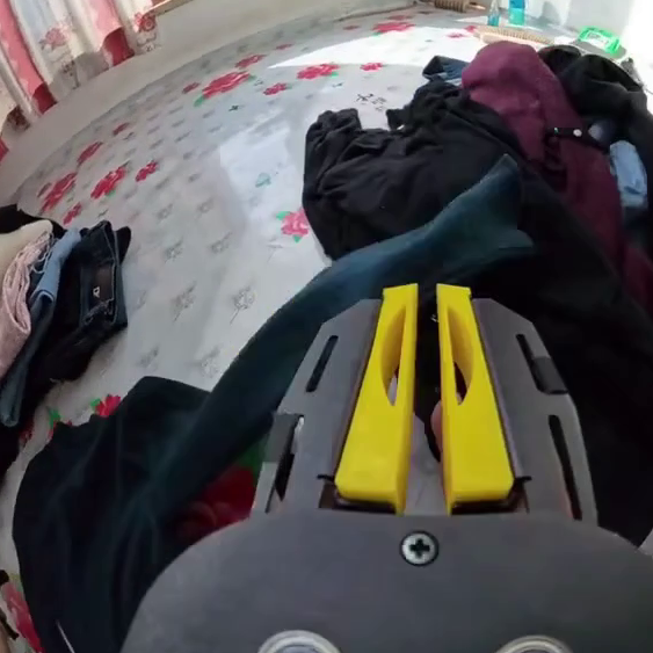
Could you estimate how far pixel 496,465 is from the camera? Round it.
I'd estimate 6 cm.
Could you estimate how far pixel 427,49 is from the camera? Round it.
I'd estimate 97 cm.
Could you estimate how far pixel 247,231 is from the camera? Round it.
I'd estimate 68 cm.
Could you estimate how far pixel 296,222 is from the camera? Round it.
I'd estimate 66 cm.
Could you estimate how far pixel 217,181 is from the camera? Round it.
I'd estimate 80 cm.
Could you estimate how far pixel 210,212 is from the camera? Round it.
I'd estimate 75 cm.
